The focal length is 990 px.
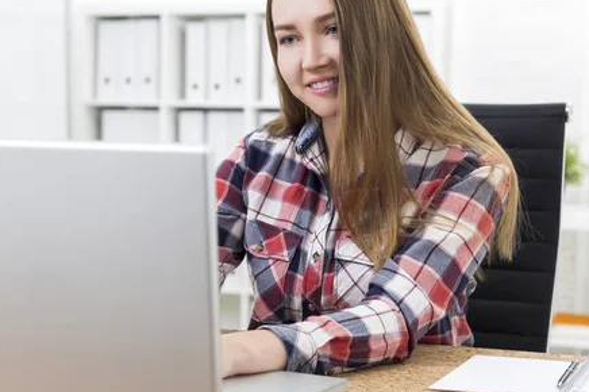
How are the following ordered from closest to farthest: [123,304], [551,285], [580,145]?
[123,304] → [551,285] → [580,145]

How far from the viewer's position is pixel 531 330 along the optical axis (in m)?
1.72

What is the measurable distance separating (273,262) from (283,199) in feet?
0.35

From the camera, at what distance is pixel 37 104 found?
140 inches

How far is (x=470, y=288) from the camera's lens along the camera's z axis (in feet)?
5.34

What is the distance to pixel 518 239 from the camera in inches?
67.0

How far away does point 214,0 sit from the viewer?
3840 millimetres

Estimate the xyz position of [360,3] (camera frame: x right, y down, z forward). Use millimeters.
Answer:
(92, -272, 1391)

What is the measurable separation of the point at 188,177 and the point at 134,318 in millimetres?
130

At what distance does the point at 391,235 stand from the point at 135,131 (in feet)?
7.94

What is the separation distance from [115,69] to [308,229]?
2.29m

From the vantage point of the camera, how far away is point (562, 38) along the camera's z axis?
11.1 feet

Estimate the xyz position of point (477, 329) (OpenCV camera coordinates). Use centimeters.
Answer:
(33, 24, 178)

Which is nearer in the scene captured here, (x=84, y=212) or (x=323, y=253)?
(x=84, y=212)

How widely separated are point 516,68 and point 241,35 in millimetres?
969

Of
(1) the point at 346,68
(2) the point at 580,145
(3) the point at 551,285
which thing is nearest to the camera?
(1) the point at 346,68

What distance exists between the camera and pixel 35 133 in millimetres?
3551

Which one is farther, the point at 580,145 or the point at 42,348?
the point at 580,145

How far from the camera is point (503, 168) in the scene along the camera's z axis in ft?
4.61

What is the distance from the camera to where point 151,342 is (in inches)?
31.5

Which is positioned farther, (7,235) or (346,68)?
(346,68)

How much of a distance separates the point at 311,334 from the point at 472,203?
13.4 inches

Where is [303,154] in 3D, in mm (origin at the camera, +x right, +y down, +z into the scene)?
(14, -65, 1546)
